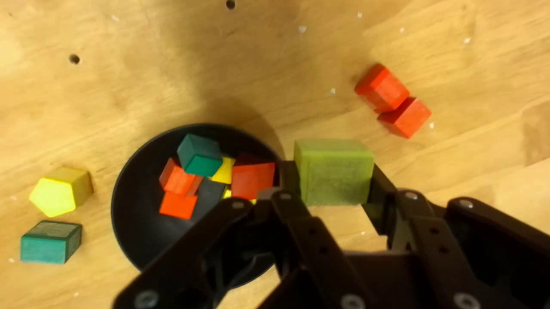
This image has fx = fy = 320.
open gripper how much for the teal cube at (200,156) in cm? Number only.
4.5
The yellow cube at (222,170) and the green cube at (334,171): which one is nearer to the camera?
green cube
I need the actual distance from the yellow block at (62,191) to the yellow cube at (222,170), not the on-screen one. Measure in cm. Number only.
14.8
